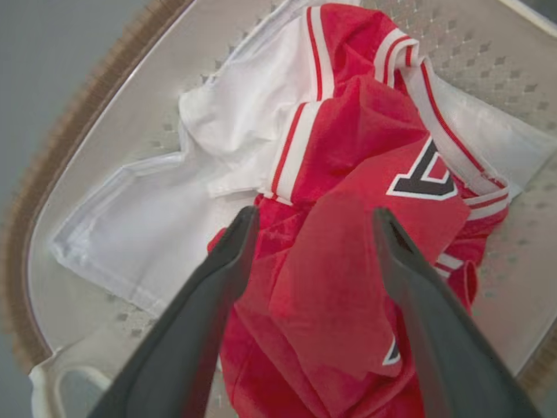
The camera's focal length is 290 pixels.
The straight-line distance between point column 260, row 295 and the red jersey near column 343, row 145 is 9.4 cm.
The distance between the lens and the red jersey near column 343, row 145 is 16.0 cm.
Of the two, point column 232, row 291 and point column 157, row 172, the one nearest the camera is point column 232, row 291.
